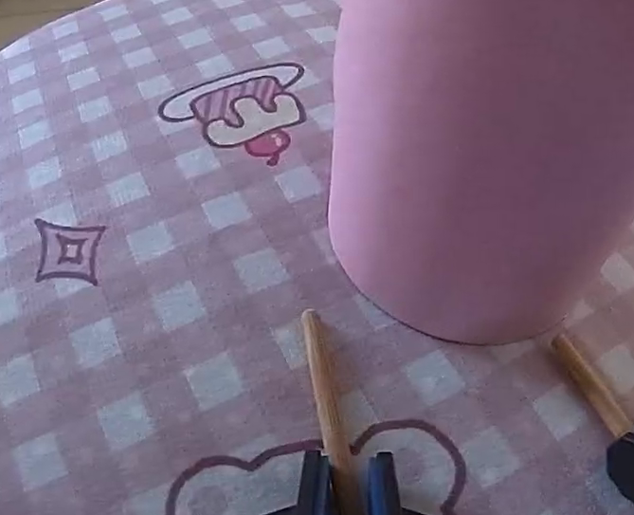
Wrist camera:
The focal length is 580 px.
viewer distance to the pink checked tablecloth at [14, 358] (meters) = 0.138
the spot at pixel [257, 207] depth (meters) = 0.170
